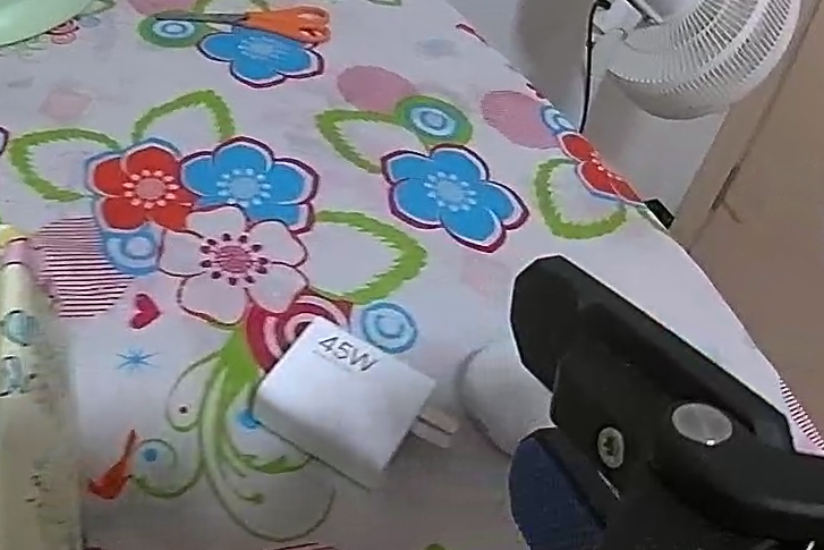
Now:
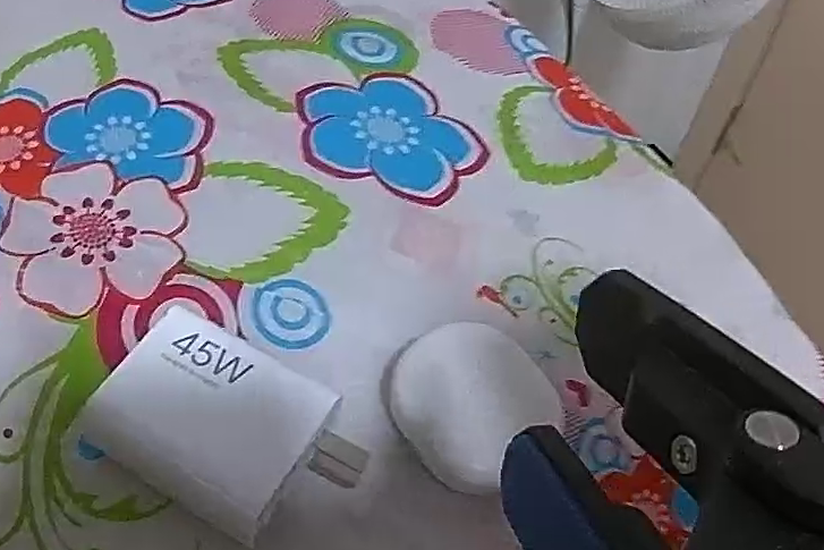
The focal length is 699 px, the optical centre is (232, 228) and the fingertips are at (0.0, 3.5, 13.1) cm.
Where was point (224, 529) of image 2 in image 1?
[354, 476]
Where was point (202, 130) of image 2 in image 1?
[310, 184]
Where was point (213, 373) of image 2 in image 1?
[350, 364]
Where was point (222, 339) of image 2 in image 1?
[354, 341]
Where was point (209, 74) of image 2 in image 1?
[310, 137]
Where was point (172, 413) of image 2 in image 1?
[322, 393]
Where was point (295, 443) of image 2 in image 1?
[408, 415]
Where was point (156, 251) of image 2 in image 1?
[286, 277]
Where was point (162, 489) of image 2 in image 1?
[307, 449]
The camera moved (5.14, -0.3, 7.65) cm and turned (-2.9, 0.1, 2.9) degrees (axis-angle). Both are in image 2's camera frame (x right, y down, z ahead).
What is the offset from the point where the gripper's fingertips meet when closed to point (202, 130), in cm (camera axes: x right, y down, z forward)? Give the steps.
In image 1: (310, 184)
Lens distortion: small
Without the rotation = (310, 184) rotated by (2.9, -0.1, -2.9) degrees = (306, 144)
Shift in x = 306 − 202 = 104 px
Pixels from centre = 306 − 232 = 74 px
Depth = (focal length × move right − pixels from centre × move ahead) / shift = (699 × 5.14 − 74 × 7.65) / 104 = (3592.86 − 566.1) / 104 = 3026.76 / 104 = 29.1 cm
Right of the camera = (x − centre x) × depth / focal length = (202 − 232) × 29.1 / 699 = -1.2 cm
Down from the camera = (y − centre y) × depth / focal length = (130 − 228) × 29.1 / 699 = -4.1 cm
From the fingertips = (right, down, depth) − fingertips = (-1.2, -4.1, 29.1) − (0.0, 3.5, 13.1) = (-1.2, -7.6, 16.0) cm
Between the fingers? no
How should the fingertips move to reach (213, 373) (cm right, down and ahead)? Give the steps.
In image 1: (350, 364)
Lens distortion: small
Without the rotation = (350, 364) rotated by (2.9, -0.1, -2.9) degrees = (354, 322)
Shift in x = 354 − 213 = 141 px
Pixels from centre = 354 − 232 = 122 px
Depth = (focal length × move right − pixels from centre × move ahead) / shift = (699 × 5.14 − 122 × 7.65) / 141 = (3592.86 − 933.3) / 141 = 2659.56 / 141 = 18.9 cm
Right of the camera = (x − centre x) × depth / focal length = (213 − 232) × 18.9 / 699 = -0.5 cm
Down from the camera = (y − centre y) × depth / focal length = (373 − 228) × 18.9 / 699 = 3.9 cm
From the fingertips = (right, down, depth) − fingertips = (-0.5, 3.9, 18.9) − (0.0, 3.5, 13.1) = (-0.5, 0.4, 5.8) cm
Between the fingers? no
